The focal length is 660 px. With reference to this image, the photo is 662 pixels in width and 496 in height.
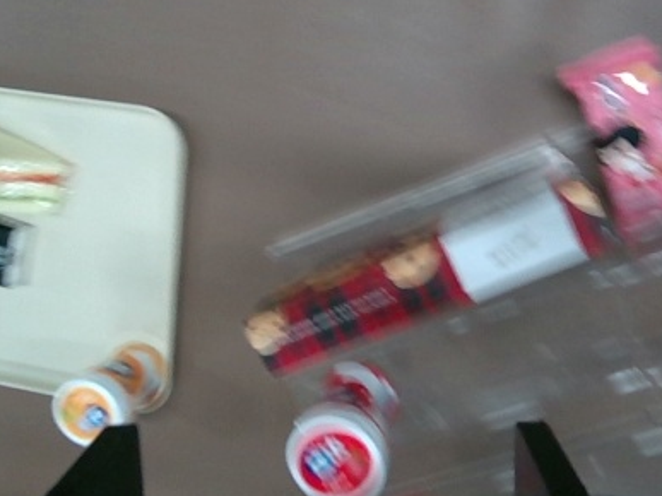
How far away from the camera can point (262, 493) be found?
602 millimetres

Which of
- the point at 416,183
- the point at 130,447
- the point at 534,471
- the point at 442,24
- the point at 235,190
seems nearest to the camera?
the point at 534,471

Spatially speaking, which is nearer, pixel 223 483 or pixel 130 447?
pixel 130 447

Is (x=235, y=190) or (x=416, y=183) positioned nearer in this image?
(x=416, y=183)

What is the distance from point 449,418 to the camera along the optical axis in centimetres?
53.8

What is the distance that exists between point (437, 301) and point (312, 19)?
0.24 m

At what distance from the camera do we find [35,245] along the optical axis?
597mm

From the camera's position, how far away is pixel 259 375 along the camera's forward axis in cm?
57.7

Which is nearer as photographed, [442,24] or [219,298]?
[442,24]

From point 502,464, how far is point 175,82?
0.41 m

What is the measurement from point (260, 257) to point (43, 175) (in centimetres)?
20.2

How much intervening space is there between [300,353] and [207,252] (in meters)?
0.16

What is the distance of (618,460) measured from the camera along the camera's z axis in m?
0.52

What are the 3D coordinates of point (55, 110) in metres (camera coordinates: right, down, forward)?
(-0.232, -0.117, 0.563)

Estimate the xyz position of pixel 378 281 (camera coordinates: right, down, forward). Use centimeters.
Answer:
(3.0, 2.1, 41.7)

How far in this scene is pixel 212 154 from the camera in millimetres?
542

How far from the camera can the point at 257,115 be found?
526mm

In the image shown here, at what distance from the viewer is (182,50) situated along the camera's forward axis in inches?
20.78

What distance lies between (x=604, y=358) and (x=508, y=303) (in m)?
0.09

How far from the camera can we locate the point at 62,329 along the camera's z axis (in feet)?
2.00

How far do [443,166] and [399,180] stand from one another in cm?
3.6

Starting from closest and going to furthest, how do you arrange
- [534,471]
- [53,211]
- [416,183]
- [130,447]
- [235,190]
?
[534,471], [130,447], [416,183], [235,190], [53,211]

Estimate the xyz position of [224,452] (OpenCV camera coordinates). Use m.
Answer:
(-0.093, 0.180, 0.601)
